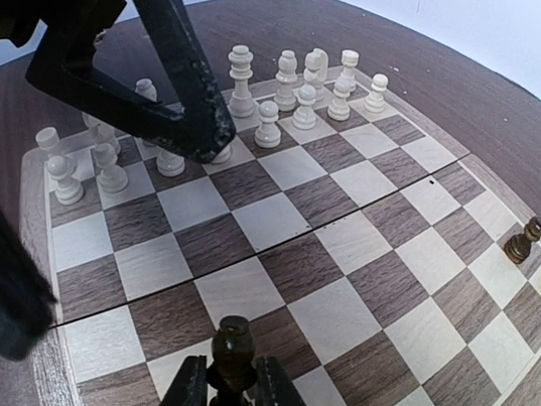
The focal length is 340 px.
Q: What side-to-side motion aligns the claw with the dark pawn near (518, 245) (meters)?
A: My estimate is 0.153 m to the right.
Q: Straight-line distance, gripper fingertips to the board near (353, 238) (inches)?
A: I'd put it at 3.7 in.
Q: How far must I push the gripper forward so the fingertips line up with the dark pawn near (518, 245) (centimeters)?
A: 4.9 cm forward.
